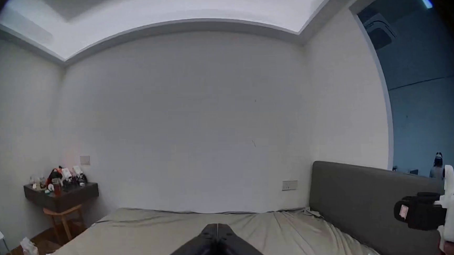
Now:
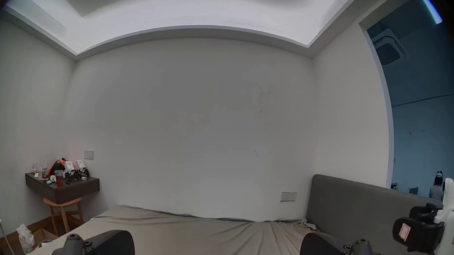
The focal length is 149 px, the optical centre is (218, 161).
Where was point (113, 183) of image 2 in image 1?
[111, 186]
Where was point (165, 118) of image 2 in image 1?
[159, 115]
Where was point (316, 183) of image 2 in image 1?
[316, 170]
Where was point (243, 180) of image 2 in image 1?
[243, 171]
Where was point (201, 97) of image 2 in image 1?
[194, 91]
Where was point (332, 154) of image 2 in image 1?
[330, 140]
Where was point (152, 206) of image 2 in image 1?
[153, 206]
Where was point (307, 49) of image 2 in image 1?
[298, 36]
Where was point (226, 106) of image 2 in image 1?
[219, 98]
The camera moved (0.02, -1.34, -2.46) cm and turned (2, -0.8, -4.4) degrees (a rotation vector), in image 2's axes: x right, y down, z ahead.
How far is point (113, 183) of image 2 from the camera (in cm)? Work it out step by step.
Same point in image 1: (111, 186)
Lens distortion: too large to triangulate
Depth by eye ≈ 131.4 cm
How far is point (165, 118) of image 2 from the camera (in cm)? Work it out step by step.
Same point in image 1: (159, 115)
Lens distortion: too large to triangulate
Depth by eye ≈ 129.4 cm
